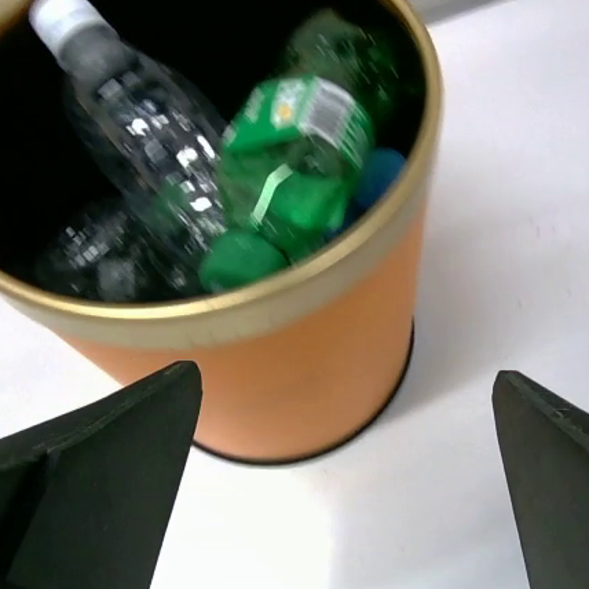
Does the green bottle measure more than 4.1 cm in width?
yep
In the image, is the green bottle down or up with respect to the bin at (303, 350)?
up
